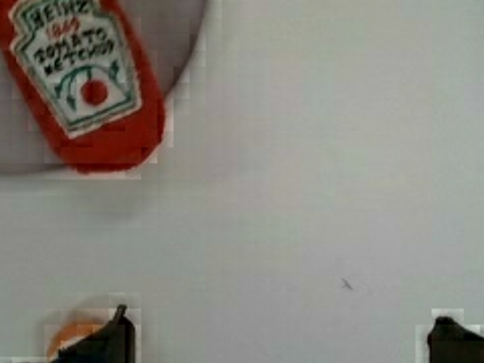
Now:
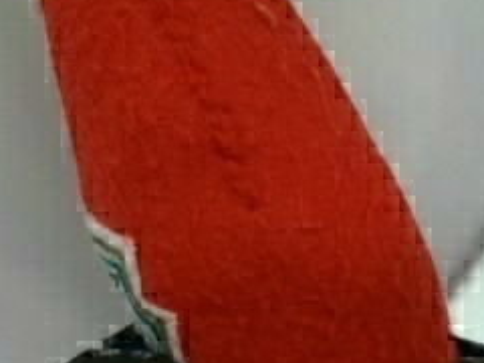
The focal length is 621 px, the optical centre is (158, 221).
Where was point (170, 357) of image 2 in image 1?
on the gripper
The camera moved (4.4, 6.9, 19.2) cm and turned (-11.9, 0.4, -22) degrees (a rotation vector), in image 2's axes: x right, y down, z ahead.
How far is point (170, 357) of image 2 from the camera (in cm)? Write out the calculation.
Match in image 1: it moves with the camera, so can't triangulate
Depth by eye ≈ 13.0 cm
